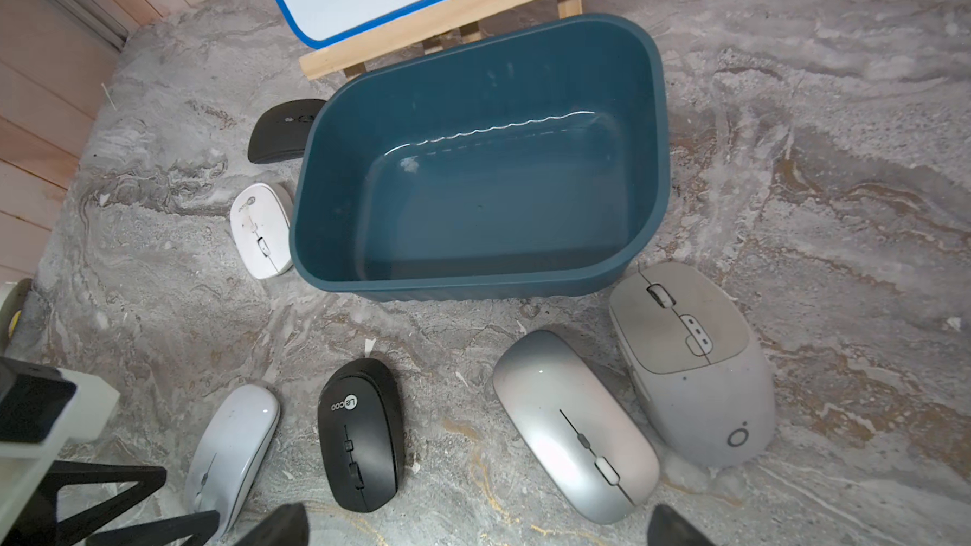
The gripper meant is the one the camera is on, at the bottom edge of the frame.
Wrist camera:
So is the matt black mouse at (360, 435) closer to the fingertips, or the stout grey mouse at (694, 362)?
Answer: stout grey mouse
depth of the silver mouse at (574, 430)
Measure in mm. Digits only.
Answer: 212
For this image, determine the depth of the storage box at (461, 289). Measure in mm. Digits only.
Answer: 227
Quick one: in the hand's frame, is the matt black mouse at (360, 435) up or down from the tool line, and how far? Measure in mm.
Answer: 92 down
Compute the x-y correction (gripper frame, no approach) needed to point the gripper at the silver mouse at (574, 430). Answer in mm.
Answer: 56 to the right, 63 down
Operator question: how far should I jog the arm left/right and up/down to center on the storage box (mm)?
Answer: 12 to the left, 0 up
